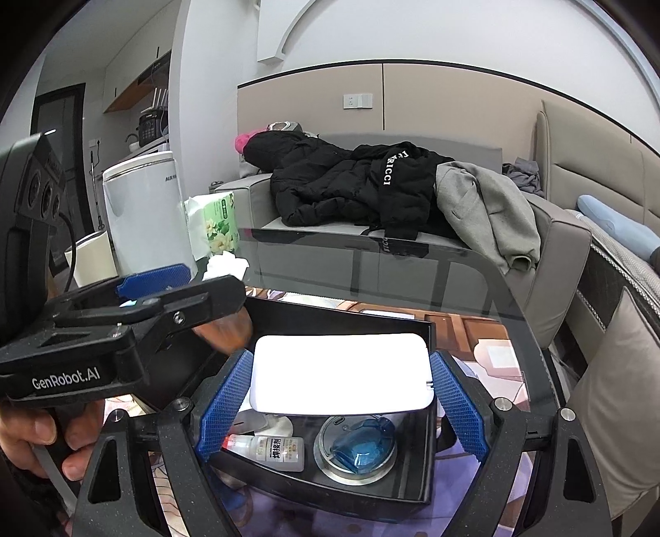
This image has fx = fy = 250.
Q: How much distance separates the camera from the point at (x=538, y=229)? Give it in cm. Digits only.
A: 61
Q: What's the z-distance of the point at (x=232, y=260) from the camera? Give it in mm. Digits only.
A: 389
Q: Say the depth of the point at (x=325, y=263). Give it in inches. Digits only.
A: 17
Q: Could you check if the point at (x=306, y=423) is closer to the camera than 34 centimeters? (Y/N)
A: Y
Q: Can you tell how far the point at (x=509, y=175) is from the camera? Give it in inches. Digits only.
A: 36
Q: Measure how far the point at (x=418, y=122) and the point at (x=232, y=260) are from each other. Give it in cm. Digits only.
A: 127
